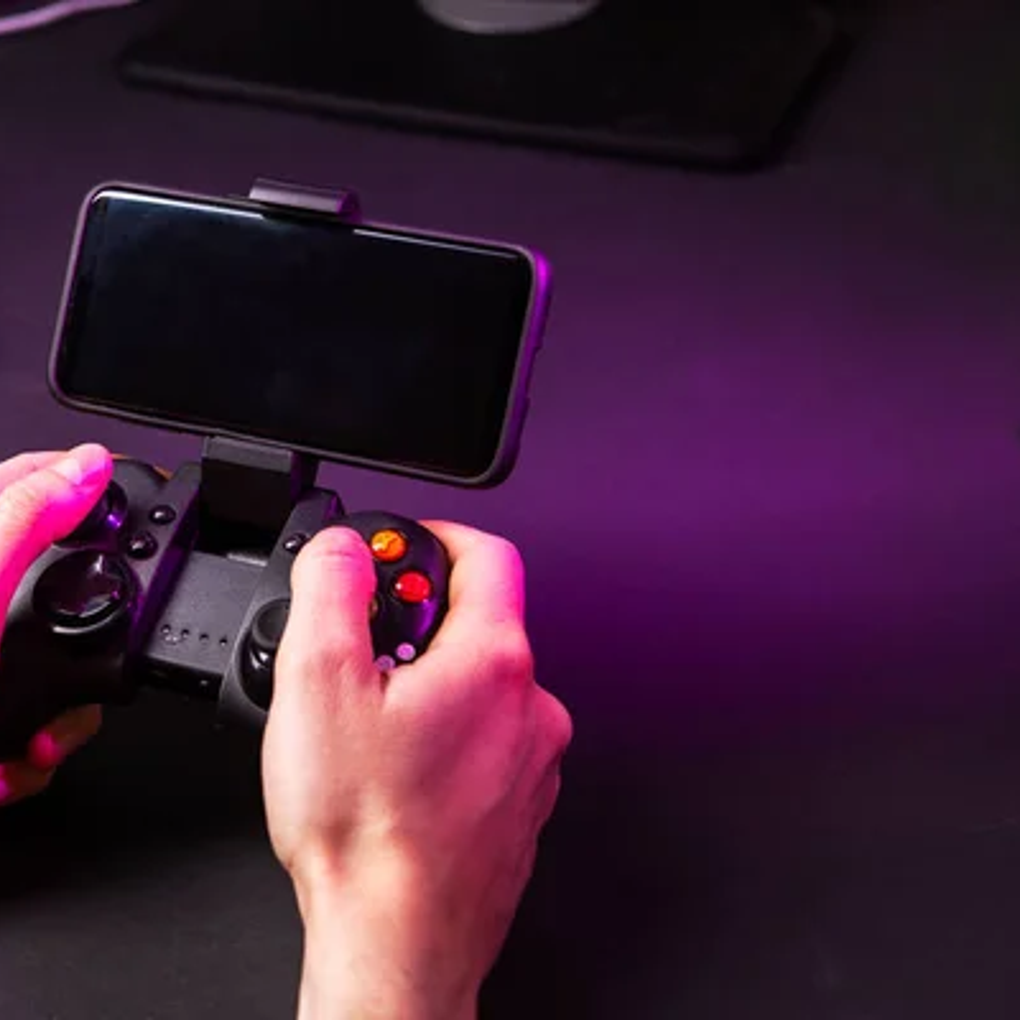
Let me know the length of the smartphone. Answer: 15.6 centimetres.
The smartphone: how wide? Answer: 7.5 centimetres.
